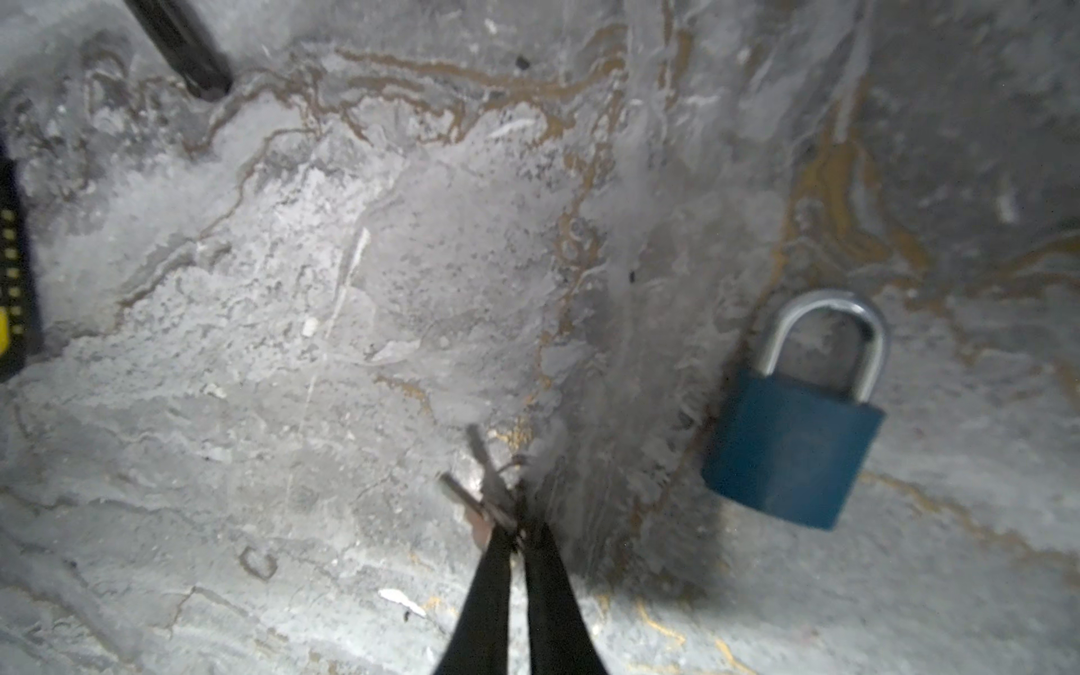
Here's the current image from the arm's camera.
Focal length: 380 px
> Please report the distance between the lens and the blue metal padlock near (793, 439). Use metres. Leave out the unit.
0.070
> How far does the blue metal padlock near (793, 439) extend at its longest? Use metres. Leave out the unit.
0.043
